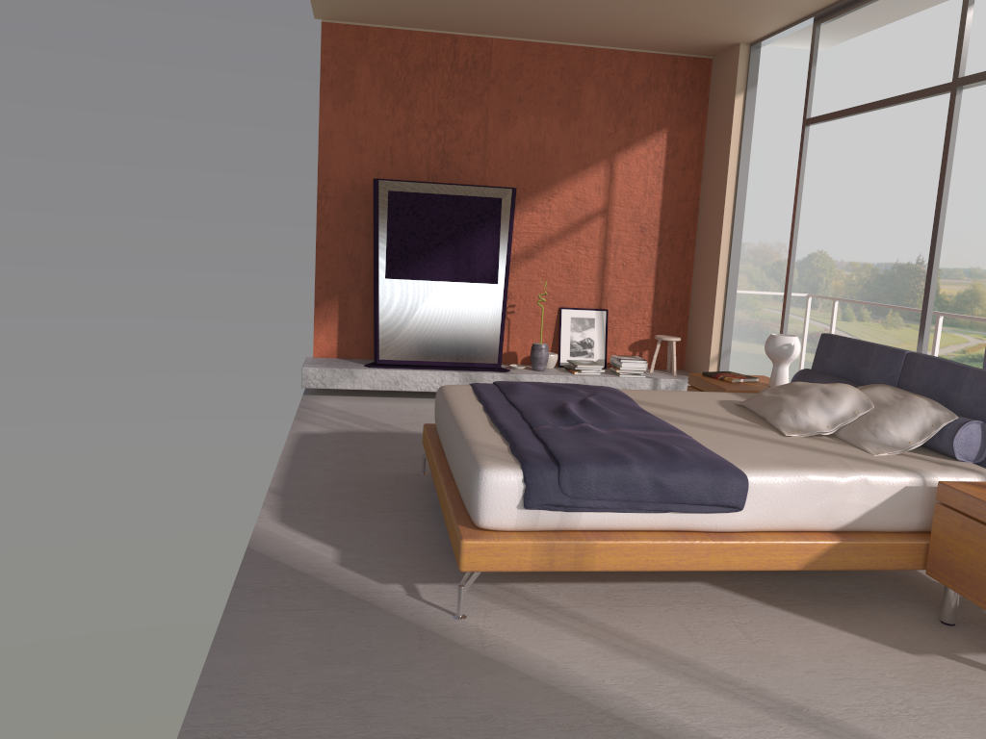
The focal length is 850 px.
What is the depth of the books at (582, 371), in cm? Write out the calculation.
Edges: (568, 370), (601, 371)
Physical size ≈ 30.4 cm
Size in the image = √((601 - 568)² + (371 - 370)²) = 33 px
Distance from the camera = focal length · physical size / size in the image = 850 · 30.4 / 33 = 783.0 cm
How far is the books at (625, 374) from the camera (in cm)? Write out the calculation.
Edges: (609, 372), (646, 374)
Physical size ≈ 33.4 cm
Size in the image = √((646 - 609)² + (374 - 372)²) = 37 px
Distance from the camera = focal length · physical size / size in the image = 850 · 33.4 / 37 = 767.3 cm
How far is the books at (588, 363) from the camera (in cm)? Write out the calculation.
Edges: (566, 362), (604, 364)
Physical size ≈ 34.1 cm
Size in the image = √((604 - 566)² + (364 - 362)²) = 38 px
Distance from the camera = focal length · physical size / size in the image = 850 · 34.1 / 38 = 762.8 cm
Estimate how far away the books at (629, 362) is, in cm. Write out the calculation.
Edges: (610, 361), (647, 363)
Physical size ≈ 33.5 cm
Size in the image = √((647 - 610)² + (363 - 361)²) = 37 px
Distance from the camera = focal length · physical size / size in the image = 850 · 33.5 / 37 = 769.6 cm
